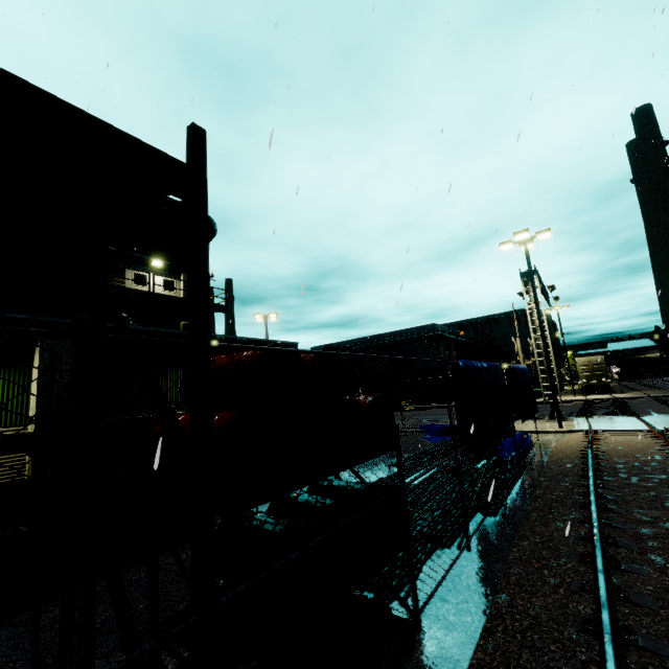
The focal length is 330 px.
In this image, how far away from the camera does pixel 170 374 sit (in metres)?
10.5

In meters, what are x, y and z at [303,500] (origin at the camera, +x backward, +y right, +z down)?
(-3.64, -0.34, 1.80)

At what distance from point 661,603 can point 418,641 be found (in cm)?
272

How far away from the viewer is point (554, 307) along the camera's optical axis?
36.6 metres

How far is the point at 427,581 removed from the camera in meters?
4.78

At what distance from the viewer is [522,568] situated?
15.7 feet

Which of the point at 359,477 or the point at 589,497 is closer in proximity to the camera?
the point at 359,477

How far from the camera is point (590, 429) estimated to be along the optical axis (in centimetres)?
1418

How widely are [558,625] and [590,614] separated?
415mm

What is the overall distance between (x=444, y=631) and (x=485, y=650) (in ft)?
1.65

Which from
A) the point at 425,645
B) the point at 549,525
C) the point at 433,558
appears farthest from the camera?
the point at 549,525

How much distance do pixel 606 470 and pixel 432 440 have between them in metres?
8.17

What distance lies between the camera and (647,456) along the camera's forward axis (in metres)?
9.79

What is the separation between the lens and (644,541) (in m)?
5.04

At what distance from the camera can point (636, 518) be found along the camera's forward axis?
5820 millimetres

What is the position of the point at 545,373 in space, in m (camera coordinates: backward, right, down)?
(-19.22, 12.10, 2.25)

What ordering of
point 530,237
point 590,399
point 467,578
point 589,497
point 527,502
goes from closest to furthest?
point 467,578
point 589,497
point 527,502
point 530,237
point 590,399

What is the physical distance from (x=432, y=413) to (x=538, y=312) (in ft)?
61.9

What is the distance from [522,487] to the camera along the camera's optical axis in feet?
27.8

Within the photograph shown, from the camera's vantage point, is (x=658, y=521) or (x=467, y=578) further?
(x=658, y=521)

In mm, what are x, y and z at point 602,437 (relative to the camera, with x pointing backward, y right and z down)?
(-13422, 10758, 4131)

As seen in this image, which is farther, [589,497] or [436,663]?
[589,497]

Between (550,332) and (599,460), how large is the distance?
2923 inches
